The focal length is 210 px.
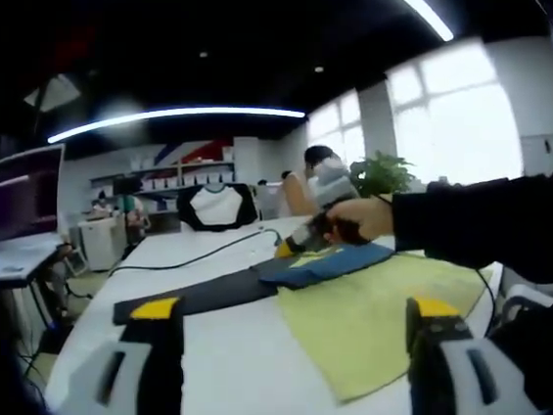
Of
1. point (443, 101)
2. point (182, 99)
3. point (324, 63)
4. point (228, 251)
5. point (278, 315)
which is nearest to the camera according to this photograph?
point (278, 315)

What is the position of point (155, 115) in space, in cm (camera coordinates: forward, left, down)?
(303.1, 229.5, -170.1)

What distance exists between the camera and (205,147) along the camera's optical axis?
16.670 feet

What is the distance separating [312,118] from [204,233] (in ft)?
13.590

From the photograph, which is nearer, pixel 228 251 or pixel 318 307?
pixel 318 307

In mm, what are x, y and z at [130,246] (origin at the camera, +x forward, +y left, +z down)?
(3096, 2782, 700)

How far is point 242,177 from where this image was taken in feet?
17.200

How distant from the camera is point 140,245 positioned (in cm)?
76.8

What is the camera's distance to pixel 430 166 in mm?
1994

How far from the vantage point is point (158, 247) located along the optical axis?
0.724m

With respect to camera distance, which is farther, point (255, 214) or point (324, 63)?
point (324, 63)

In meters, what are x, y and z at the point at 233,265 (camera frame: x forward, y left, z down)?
(0.496, 0.111, 0.146)

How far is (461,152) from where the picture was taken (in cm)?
154.5

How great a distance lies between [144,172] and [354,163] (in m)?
5.145

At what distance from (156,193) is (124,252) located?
1.957m

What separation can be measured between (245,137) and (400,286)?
5613 millimetres

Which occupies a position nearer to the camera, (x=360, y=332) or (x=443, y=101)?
(x=360, y=332)

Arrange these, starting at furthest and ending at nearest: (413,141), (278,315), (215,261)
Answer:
(413,141), (215,261), (278,315)

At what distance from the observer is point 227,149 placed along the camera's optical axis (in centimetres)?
515.5

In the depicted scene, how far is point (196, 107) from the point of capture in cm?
335.7

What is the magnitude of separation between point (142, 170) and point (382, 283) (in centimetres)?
555.8

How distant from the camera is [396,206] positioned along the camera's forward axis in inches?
9.01

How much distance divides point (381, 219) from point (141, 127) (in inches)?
227.87
